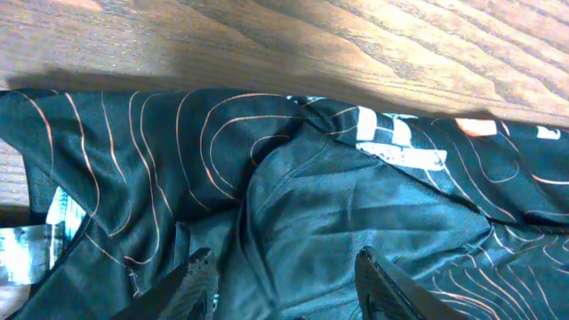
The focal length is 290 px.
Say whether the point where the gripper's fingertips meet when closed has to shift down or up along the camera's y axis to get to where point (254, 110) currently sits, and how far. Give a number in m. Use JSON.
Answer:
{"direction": "up", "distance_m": 0.058}

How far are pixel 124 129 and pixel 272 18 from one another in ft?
0.307

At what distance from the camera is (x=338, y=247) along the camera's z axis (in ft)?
0.520

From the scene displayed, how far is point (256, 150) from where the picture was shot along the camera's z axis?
0.142m

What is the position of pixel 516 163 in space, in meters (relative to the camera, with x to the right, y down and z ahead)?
(0.156, 0.002, 0.194)

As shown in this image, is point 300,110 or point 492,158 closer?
point 300,110

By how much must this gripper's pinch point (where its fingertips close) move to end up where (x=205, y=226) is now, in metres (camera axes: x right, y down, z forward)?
(-0.039, -0.001, 0.046)

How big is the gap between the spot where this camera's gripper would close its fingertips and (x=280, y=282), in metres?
0.066

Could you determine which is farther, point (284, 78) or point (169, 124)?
point (284, 78)

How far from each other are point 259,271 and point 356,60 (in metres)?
0.130

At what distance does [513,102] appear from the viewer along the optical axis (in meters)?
0.204

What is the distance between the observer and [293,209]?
0.493 ft

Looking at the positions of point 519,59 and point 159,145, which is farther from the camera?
point 519,59

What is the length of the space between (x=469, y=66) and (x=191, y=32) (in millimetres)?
176

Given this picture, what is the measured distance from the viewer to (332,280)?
15.7 cm

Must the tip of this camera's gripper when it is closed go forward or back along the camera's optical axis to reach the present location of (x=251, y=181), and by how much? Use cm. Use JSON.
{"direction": "forward", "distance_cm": 4.5}

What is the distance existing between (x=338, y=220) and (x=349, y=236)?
0.012 meters

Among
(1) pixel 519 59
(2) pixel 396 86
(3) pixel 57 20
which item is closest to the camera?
(3) pixel 57 20

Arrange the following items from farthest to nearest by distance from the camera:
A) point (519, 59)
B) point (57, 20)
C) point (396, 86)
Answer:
1. point (519, 59)
2. point (396, 86)
3. point (57, 20)

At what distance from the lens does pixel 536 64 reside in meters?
0.204

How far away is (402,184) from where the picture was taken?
0.533 feet

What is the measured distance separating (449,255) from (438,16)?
0.504 ft

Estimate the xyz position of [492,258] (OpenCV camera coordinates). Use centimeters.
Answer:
(14.7, 7.0, 20.4)

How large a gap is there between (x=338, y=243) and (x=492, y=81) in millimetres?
156

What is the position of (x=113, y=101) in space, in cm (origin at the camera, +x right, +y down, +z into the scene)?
(-7.8, -2.6, 12.8)

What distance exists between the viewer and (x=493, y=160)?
18.5cm

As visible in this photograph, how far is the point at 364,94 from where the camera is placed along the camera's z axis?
175mm
